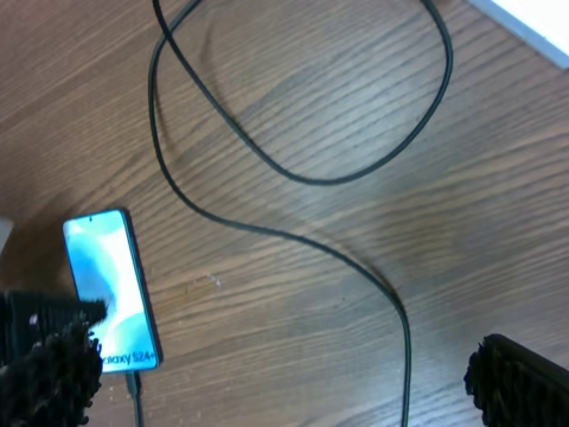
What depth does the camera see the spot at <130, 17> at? 34.9 centimetres.
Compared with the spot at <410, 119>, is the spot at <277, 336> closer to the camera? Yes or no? No.
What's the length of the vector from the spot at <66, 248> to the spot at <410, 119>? 34.5 centimetres.
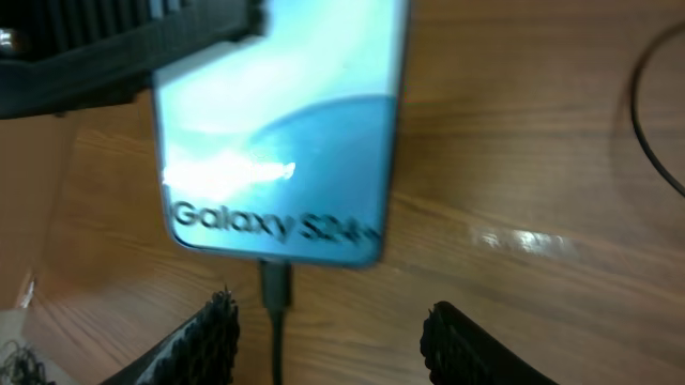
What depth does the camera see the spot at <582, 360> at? 30.1 centimetres.
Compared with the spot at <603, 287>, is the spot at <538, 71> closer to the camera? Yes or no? No.
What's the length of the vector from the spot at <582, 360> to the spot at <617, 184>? 15.9 centimetres.
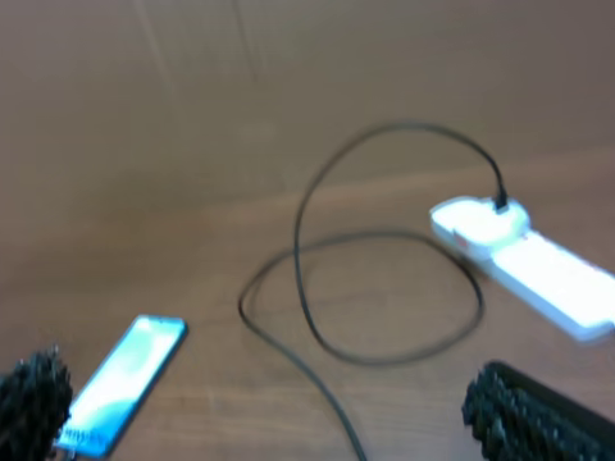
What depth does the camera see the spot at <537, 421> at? 7.8 centimetres.
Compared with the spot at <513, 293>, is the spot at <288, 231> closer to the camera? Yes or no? No.
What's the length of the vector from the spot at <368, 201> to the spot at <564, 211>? 23.9 centimetres.
